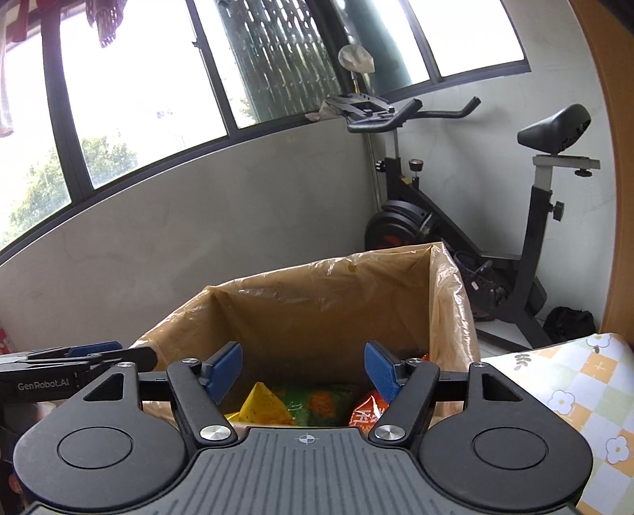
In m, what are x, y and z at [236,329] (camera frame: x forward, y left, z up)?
(0.383, 0.089, -0.071)

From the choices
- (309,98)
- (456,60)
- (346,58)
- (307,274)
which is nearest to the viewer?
(307,274)

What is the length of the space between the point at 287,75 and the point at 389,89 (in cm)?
58.2

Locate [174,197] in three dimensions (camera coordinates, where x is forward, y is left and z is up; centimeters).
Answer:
(106.3, 51.0, 30.8)

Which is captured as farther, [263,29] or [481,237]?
[263,29]

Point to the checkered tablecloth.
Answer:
[574,380]

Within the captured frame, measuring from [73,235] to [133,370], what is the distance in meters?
1.177

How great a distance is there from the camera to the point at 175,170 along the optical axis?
3.416 ft

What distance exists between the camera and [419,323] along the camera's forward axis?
0.290 meters

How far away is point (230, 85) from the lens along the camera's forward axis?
125.3 centimetres

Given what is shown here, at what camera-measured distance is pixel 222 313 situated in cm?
38.0

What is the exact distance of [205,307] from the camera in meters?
0.361

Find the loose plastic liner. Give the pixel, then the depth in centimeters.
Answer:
(452, 300), 18.2 centimeters

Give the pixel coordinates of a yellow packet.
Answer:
(263, 408)

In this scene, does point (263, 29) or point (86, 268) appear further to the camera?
point (263, 29)

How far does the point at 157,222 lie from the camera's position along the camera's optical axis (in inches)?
41.30

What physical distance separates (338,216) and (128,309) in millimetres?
1061

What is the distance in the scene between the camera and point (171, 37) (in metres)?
1.003

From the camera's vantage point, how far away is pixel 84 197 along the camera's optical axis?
1.006 m

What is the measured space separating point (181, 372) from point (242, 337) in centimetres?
30.8
